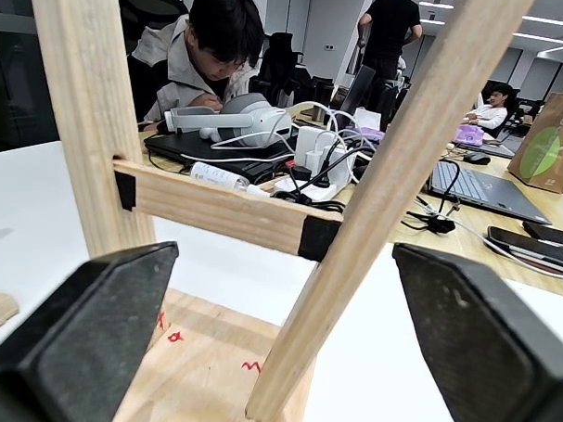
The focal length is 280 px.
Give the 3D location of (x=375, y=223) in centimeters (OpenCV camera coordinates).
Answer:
(3.7, 0.5, 11.2)

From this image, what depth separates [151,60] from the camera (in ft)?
3.083

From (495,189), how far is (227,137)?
0.704 m

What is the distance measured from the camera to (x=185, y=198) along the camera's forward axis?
0.483 ft

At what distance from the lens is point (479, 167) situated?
1051 mm

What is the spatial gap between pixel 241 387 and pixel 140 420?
0.184ft

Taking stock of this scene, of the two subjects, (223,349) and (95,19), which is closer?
(95,19)

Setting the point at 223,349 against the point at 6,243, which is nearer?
the point at 223,349

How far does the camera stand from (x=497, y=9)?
3.43 inches

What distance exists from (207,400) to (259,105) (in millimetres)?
589

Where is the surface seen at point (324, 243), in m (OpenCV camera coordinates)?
(0.020, 0.015, 0.132)

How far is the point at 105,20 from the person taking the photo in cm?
14.3

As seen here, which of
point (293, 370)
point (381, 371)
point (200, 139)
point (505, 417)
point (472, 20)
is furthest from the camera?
point (200, 139)

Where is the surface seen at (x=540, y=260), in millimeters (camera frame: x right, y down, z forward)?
(405, 77, 431)

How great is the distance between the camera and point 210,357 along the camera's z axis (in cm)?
18.2

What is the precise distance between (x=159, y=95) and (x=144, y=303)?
3.461ft

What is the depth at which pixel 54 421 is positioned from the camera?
1.86 inches

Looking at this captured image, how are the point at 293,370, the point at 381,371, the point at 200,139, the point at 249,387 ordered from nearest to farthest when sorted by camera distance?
the point at 293,370 < the point at 249,387 < the point at 381,371 < the point at 200,139

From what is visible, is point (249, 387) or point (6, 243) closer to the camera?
point (249, 387)

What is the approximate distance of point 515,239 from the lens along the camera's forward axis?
1.539 ft

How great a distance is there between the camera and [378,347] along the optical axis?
9.44 inches

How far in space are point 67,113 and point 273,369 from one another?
161 millimetres
